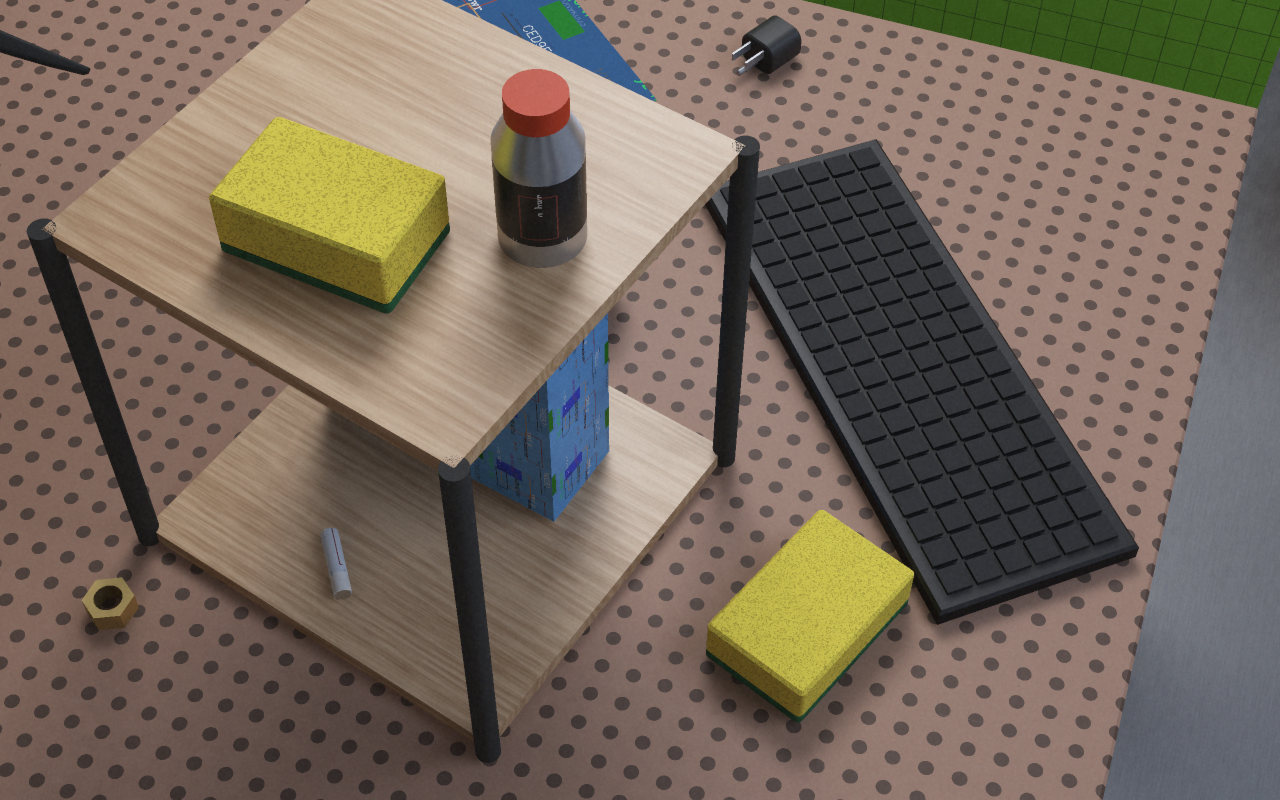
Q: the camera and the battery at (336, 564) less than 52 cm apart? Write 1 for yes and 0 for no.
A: 0
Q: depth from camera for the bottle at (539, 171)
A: 86.1 cm
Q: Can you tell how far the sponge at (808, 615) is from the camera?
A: 107.0 cm
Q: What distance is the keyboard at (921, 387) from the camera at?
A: 118.8 cm
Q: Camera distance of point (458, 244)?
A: 92.1 cm
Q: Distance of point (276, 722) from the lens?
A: 106.4 cm
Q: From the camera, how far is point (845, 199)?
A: 128.8 cm
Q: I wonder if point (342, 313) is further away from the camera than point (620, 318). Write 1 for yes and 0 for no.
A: 0
